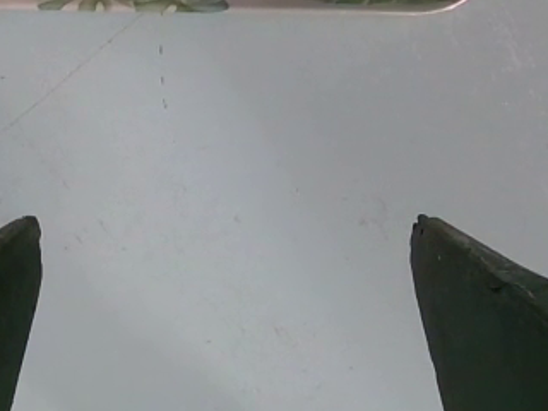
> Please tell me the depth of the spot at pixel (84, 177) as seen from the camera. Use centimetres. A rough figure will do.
About 33 cm.
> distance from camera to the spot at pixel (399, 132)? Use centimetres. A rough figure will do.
35 cm from the camera.
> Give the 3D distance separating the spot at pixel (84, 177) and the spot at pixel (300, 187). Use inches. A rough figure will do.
Best guess: 4 in.
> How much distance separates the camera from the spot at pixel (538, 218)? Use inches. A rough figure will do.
It's about 15 in away.
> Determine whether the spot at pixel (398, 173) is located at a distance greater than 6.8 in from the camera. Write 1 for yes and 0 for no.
1
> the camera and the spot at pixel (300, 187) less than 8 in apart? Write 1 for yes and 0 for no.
0
